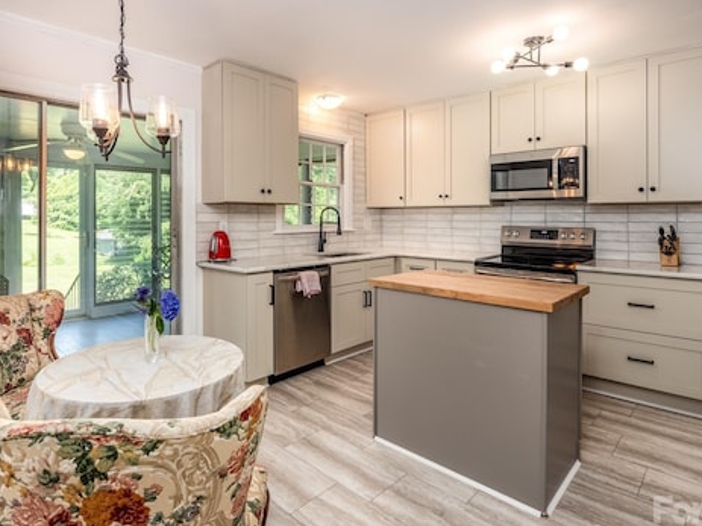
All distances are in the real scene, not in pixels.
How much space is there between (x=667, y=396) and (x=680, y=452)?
708 millimetres

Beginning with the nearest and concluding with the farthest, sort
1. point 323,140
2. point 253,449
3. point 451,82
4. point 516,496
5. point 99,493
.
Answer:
point 99,493, point 253,449, point 516,496, point 451,82, point 323,140

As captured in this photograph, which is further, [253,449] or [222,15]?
[222,15]

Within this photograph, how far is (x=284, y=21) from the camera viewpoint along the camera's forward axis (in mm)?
2794

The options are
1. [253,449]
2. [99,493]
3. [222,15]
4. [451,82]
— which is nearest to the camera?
[99,493]

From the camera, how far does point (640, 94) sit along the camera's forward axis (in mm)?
3467

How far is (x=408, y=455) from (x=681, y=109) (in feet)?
9.96

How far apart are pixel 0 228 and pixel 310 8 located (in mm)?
2325

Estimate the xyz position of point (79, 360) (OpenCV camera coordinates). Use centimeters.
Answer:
(-110, 39, 176)

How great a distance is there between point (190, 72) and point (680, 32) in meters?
3.42

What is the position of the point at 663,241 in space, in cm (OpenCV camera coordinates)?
(231, -16, 352)

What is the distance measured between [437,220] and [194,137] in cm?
269

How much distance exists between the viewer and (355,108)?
4915 millimetres

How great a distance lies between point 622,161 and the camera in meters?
3.57

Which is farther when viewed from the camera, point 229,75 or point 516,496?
point 229,75

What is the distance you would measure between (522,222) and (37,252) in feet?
13.1

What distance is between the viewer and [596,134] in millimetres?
3677

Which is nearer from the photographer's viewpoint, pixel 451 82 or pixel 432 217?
pixel 451 82

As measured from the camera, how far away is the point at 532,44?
3.16m

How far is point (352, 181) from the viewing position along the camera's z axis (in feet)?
16.7

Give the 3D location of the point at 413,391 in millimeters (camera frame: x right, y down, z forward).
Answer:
(325, 686, 2443)

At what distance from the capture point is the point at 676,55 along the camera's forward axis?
3.32 metres

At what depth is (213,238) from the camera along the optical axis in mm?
3690
